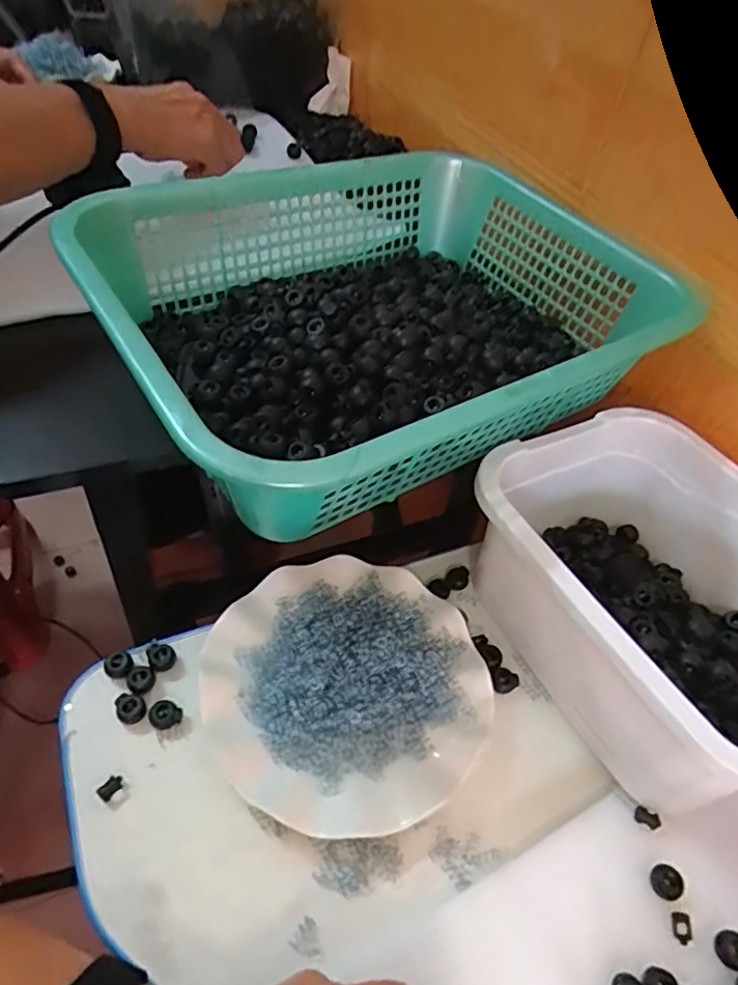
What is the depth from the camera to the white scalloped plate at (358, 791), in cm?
40.0
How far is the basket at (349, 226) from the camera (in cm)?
44.3
